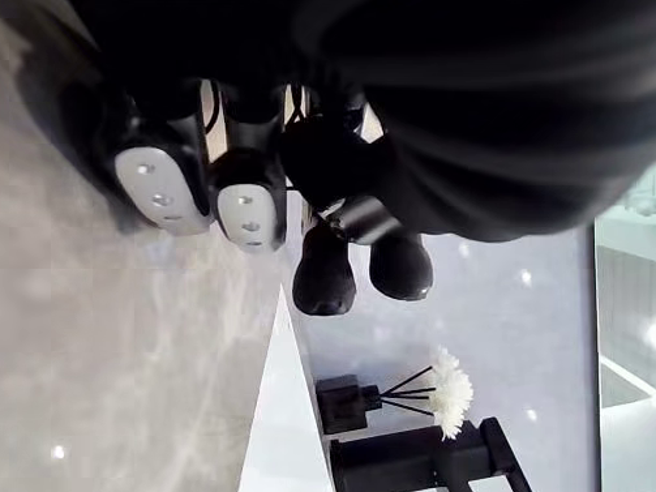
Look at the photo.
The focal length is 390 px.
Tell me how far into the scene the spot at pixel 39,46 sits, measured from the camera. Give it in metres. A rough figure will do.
Approximately 0.08 m.

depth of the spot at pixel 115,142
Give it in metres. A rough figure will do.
Looks like 0.08 m.

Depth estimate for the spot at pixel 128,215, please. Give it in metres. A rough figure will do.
About 0.10 m from the camera.

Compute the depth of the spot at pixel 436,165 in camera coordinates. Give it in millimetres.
The depth is 69 mm.

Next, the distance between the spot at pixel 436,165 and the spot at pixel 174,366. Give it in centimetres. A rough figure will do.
Roughly 10 cm in a straight line.

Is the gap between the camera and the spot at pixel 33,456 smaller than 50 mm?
No.

